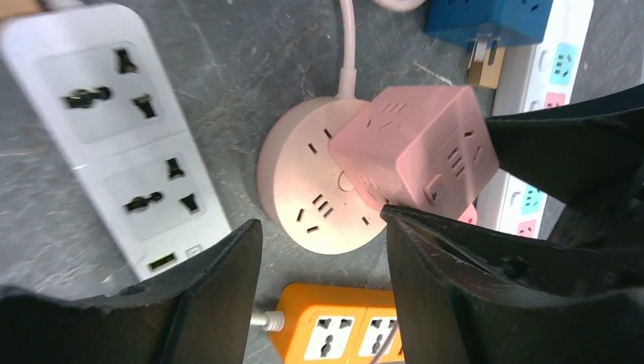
**Which is at a greater distance from the camera, the white power strip at column 79, row 52 or the round socket at column 311, row 201?
1) the white power strip
2) the round socket**
2

**Could you tell me the width of the pink cube adapter at column 412, row 149?
1) 10.1 inches
2) 2.1 inches
3) 3.5 inches
4) 6.0 inches**
3

